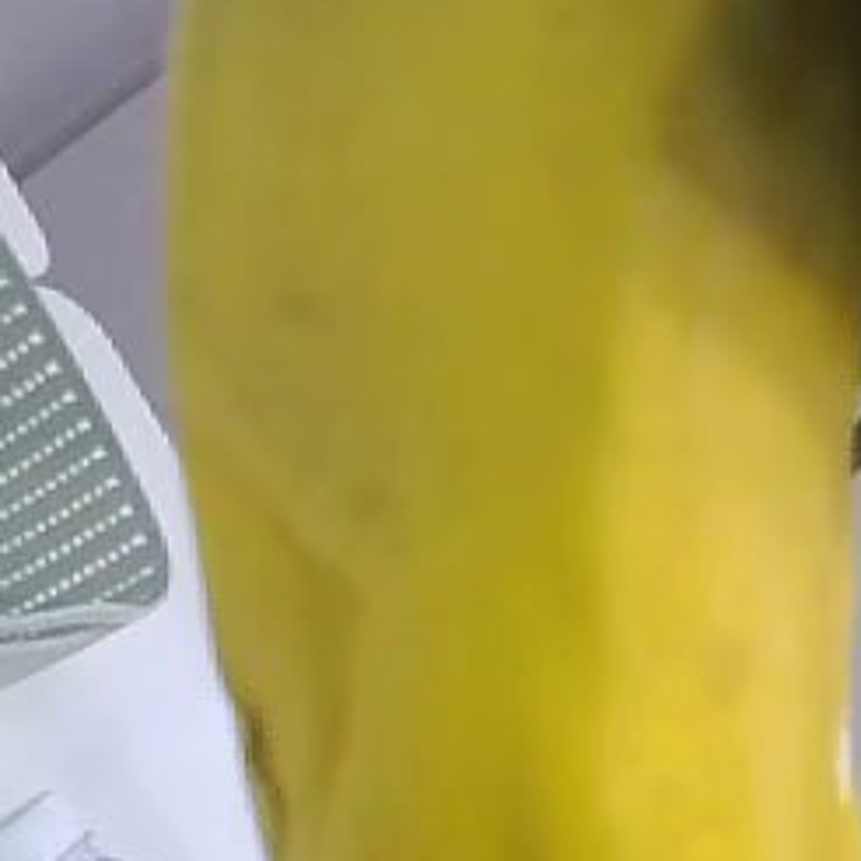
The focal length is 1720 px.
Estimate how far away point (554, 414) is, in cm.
8.1
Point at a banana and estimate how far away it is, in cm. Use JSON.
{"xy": [533, 145], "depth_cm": 7.8}
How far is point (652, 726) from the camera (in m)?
0.085
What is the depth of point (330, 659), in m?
0.090
